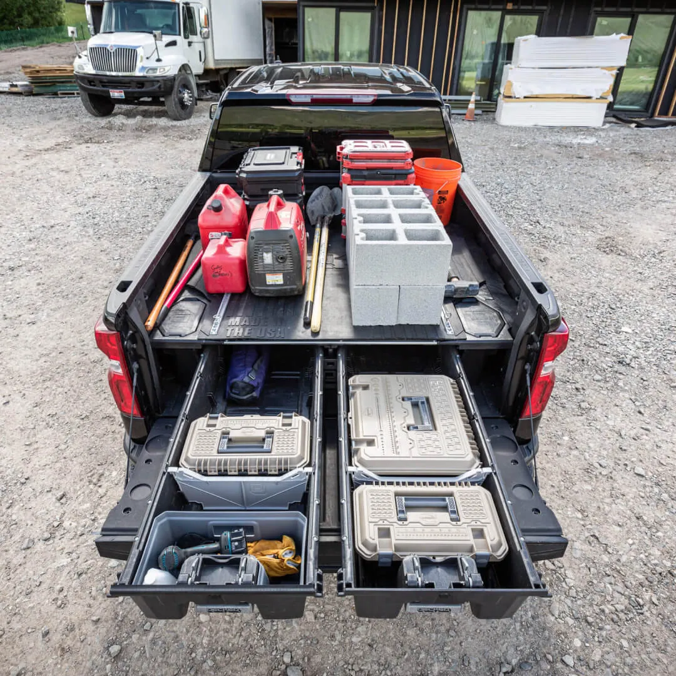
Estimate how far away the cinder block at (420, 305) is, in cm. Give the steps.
Edge pixels: (398, 304), (442, 304)
Physical span ≈ 26.7 cm
Span in pixels = 442 − 398 = 44 px
Focal length ≈ 490 px
Distance from the camera = focal length × physical span / span in pixels = 490 × 26.7 / 44 = 297.3 cm
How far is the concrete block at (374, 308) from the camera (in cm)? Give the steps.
Edge pixels: (350, 304), (398, 304)
Physical span ≈ 28.4 cm
Span in pixels = 398 − 350 = 48 px
Distance from the camera = focal length × physical span / span in pixels = 490 × 28.4 / 48 = 289.9 cm
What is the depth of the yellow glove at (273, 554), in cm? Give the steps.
Edge pixels: (247, 552), (295, 543)
Physical span ≈ 21.3 cm
Span in pixels = √((295 − 247)² + (552 − 543)²) = 49 px
Distance from the camera = focal length × physical span / span in pixels = 490 × 21.3 / 49 = 213.0 cm
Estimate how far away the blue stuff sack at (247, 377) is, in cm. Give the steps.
Edge pixels: (252, 346), (241, 402)
Physical span ≈ 36.4 cm
Span in pixels = √((252 − 241)² + (402 − 346)²) = 57 px
Distance from the camera = focal length × physical span / span in pixels = 490 × 36.4 / 57 = 312.9 cm
